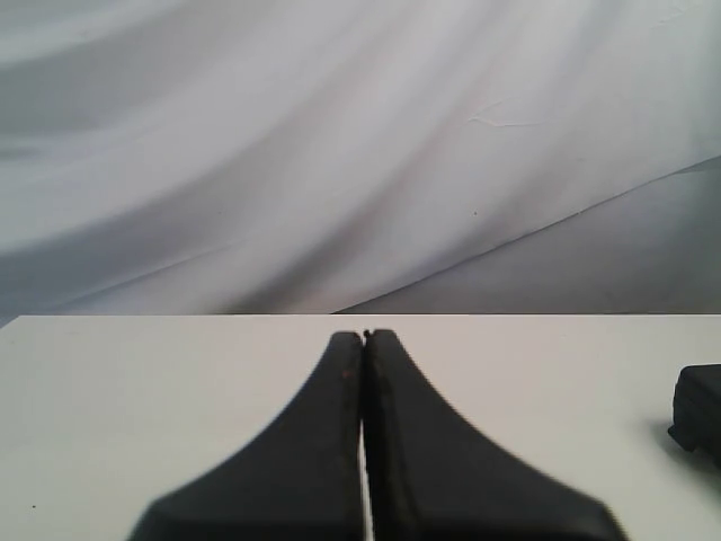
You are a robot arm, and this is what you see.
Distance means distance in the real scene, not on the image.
Measured point to point, the point at column 704, row 126 and the point at column 667, row 313 are 333mm apart.
Relative to the camera, the point at column 667, row 313 sits at a depth of 1007mm.
From the viewpoint of this photo, the point at column 44, row 511 is 405mm away.
